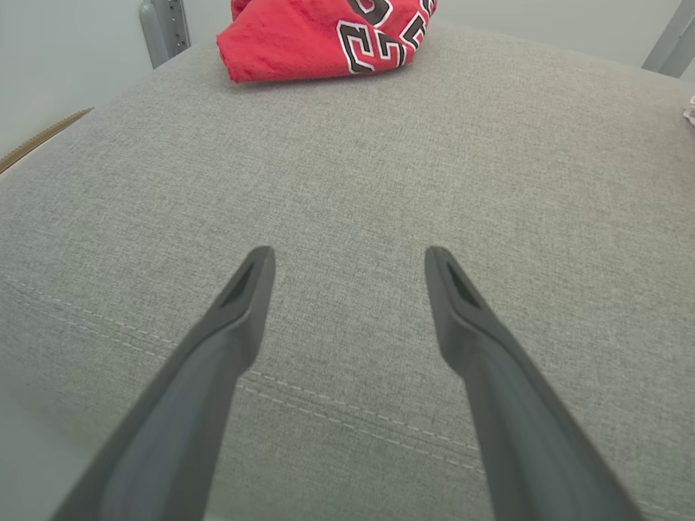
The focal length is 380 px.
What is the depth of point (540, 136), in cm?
26.2
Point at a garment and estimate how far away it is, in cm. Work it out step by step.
Location: (322, 24)
Opposite edges: (228, 27), (426, 27)
Apparent size = 426 - 228 = 198 px
True size ≈ 15.5 cm
Distance from the camera = focal length · true size / apparent size = 380 · 15.5 / 198 = 29.7 cm
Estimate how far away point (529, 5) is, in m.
0.654
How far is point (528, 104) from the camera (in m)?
0.292
